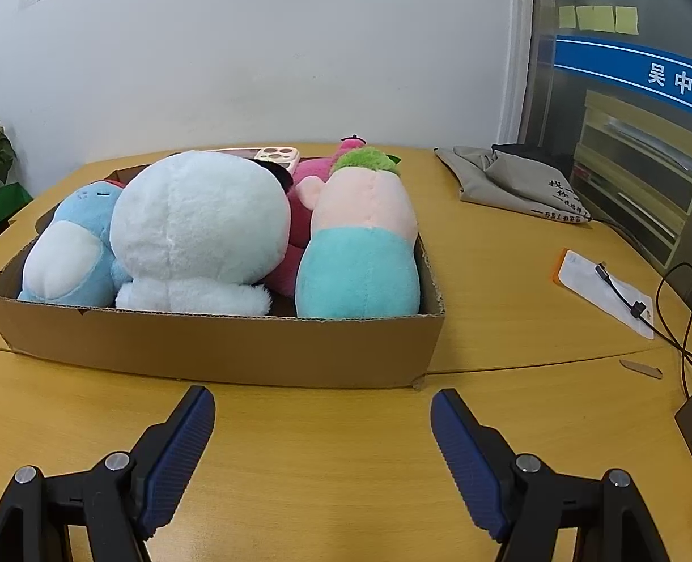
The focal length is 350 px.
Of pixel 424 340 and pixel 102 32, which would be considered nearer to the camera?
pixel 424 340

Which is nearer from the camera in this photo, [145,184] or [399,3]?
[145,184]

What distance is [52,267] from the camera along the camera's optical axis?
228 mm

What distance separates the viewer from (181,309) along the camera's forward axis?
238mm

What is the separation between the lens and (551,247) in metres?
0.447

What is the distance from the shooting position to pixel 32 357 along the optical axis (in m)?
0.229

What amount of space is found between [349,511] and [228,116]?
3.043 feet

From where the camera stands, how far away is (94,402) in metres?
0.209

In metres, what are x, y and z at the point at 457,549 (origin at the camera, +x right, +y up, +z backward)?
(0.069, -0.156, -0.151)

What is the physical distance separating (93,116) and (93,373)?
93.2 cm

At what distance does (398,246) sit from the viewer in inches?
10.00

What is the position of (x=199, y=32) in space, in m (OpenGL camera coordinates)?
(-0.363, 0.648, -0.666)

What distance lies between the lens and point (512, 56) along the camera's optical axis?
73.7 cm

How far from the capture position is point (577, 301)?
34.8 centimetres

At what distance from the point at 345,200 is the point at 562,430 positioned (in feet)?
0.841

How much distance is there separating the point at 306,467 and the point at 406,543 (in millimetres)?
79

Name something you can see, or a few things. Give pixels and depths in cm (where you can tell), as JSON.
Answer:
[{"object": "pink phone case", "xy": [263, 156]}, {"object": "white packet", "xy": [603, 289], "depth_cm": 36.4}, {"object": "shallow cardboard box", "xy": [217, 349], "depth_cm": 21.8}, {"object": "grey cloth bag", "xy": [518, 182], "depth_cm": 56.4}]

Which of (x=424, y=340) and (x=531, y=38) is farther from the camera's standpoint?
(x=531, y=38)
